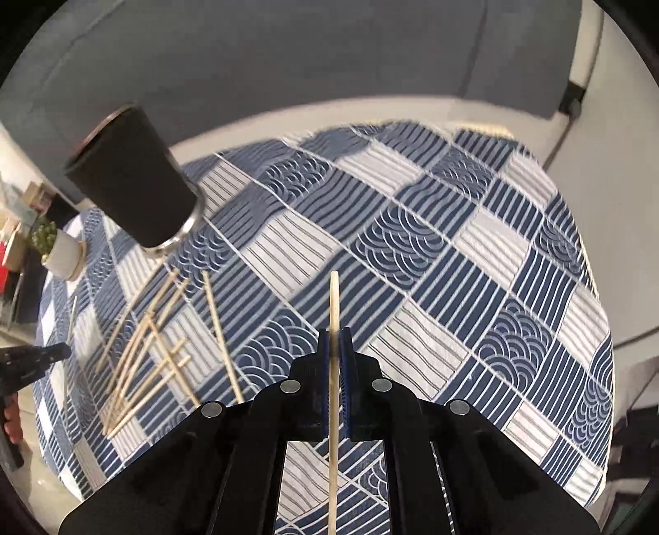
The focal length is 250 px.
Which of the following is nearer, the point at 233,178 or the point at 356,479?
the point at 356,479

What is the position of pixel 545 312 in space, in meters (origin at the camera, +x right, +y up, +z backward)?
(0.214, -0.038, -0.181)

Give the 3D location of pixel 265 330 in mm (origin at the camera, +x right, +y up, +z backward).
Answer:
(-55, -49, -212)

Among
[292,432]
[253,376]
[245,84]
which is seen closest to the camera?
[292,432]

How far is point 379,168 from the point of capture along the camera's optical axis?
0.880 ft

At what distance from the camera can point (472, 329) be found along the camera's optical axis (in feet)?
0.62

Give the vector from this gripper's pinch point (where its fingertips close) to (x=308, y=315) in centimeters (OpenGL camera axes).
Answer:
(-1.8, 0.2, -8.4)

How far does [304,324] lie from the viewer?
0.21 metres

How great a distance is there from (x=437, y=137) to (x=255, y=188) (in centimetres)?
24.2

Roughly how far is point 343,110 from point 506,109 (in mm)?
316

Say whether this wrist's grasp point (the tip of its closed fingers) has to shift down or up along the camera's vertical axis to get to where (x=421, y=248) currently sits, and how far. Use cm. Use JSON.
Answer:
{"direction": "up", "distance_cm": 6.1}

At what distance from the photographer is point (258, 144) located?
1.043 ft

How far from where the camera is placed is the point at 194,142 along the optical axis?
36.1 centimetres

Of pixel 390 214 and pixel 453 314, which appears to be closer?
pixel 453 314

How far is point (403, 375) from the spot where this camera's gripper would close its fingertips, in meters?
0.09

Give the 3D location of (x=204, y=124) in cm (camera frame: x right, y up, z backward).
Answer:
(-20.9, 25.4, -33.6)

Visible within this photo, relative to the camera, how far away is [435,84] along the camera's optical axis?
11.60 inches

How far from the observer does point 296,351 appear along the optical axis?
0.662 feet

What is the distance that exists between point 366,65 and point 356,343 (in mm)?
369

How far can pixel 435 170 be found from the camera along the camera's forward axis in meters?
0.26

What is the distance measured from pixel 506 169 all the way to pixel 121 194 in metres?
0.44

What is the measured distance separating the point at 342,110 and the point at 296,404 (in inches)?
15.87

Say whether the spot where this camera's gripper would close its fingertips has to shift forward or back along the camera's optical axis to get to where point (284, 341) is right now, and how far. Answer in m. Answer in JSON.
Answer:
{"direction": "forward", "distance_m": 0.077}

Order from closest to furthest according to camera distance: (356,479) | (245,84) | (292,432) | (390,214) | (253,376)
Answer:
(292,432)
(356,479)
(253,376)
(390,214)
(245,84)

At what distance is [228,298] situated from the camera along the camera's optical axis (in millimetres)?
229

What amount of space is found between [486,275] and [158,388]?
1.124 ft
